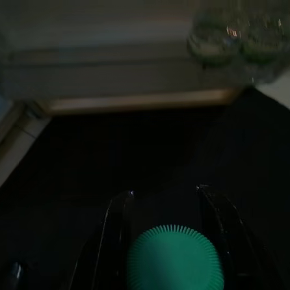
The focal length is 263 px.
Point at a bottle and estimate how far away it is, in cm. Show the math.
Pixel: (174, 266)
Edge pixels: (127, 268), (221, 268)
Apparent span = 221 - 127 = 94 px
Real span ~ 2.6 cm
Depth = focal length * real span / apparent span = 263 * 2.6 / 94 = 7.3 cm
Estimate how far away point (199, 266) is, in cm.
6.9
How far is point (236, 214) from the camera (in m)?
0.083
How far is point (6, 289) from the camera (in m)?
0.609
